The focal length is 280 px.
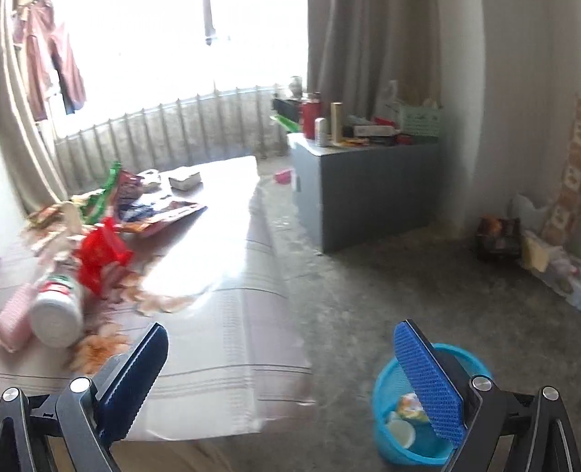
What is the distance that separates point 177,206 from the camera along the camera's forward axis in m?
0.457

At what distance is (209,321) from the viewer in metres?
0.252

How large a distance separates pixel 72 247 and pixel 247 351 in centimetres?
24.4

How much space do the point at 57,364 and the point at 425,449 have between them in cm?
68.7

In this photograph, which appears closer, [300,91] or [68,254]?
[68,254]

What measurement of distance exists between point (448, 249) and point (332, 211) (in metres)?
0.531

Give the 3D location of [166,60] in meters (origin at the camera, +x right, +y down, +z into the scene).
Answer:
(-0.893, -1.309, 1.631)

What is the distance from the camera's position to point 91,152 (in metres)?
1.837

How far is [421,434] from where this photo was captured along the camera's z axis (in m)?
0.457

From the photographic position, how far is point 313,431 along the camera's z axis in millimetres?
537

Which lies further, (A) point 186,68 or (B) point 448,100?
(A) point 186,68

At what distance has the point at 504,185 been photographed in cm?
101.0

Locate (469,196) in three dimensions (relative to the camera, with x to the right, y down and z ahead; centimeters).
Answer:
(76.2, -17.4, 101.7)

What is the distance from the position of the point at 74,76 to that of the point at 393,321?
2.413 m

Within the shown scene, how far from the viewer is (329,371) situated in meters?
0.673

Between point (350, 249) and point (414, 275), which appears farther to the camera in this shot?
point (350, 249)

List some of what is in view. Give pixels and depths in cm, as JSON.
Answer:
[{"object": "book", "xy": [185, 179], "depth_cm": 53.4}, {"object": "red wrapper", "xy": [101, 259], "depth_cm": 31.8}, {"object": "bottle", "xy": [55, 309], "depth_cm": 19.7}, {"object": "blue bin", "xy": [421, 447], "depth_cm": 44.3}, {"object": "grey cabinet", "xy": [371, 186], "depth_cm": 99.4}]

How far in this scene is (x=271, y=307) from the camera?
0.282 metres
